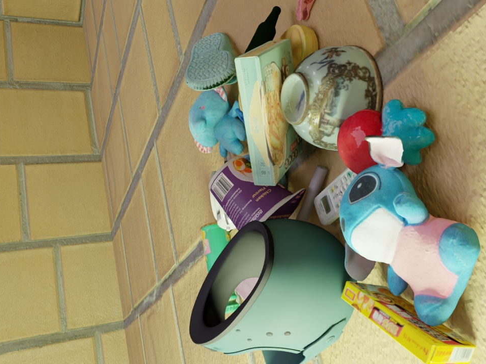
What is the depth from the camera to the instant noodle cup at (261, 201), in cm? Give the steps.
Edges: (209, 191), (305, 191)
True size parallel to the image plane ≈ 16.2 cm
Size in the image = 305 − 209 = 96 px
Focal length ≈ 460 px
Depth = focal length × true size / size in the image = 460 × 16.2 / 96 = 77.6 cm
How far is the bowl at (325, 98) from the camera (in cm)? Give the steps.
Edges: (294, 129), (372, 56)
True size parallel to the image plane ≈ 15.5 cm
Size in the image = √((372 − 294)² + (129 − 56)²) = 107 px
Depth = focal length × true size / size in the image = 460 × 15.5 / 107 = 66.6 cm
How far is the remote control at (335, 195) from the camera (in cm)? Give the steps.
Edges: (347, 168), (323, 225)
True size parallel to the image plane ≈ 9.2 cm
Size in the image = √((347 − 323)² + (225 − 168)²) = 62 px
Depth = focal length × true size / size in the image = 460 × 9.2 / 62 = 68.3 cm
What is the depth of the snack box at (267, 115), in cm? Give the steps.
Edges: (262, 45), (276, 184)
True size parallel to the image plane ≈ 21.7 cm
Size in the image = √((276 − 262)² + (184 − 45)²) = 140 px
Depth = focal length × true size / size in the image = 460 × 21.7 / 140 = 71.3 cm
